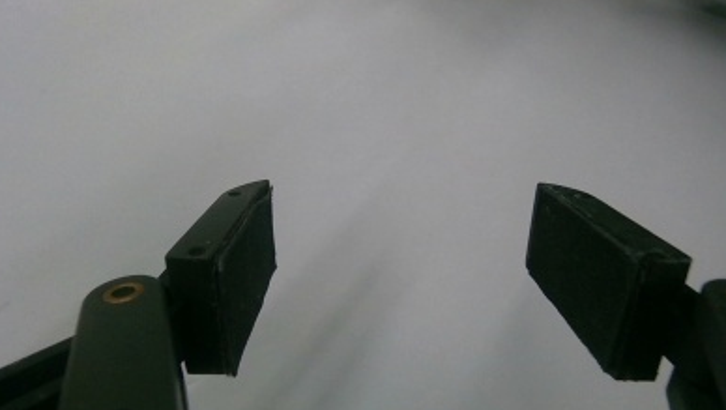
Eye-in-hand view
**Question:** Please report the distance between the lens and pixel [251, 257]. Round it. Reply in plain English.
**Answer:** Judging by eye, pixel [251, 257] is 9 cm from the camera.

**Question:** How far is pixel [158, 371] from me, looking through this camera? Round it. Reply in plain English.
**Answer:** Along the camera's viewing axis, pixel [158, 371] is 5 cm out.

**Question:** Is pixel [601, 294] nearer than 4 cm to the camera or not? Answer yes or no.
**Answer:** No

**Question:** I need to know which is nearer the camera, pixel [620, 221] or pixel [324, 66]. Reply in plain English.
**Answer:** Comparing pixel [620, 221] and pixel [324, 66], the smaller distance from the camera belongs to pixel [620, 221].

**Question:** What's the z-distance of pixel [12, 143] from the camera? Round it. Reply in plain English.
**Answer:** Pixel [12, 143] sits 18 cm from the camera.

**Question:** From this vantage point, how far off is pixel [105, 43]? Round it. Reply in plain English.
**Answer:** From the viewpoint of this photo, pixel [105, 43] is 22 cm away.

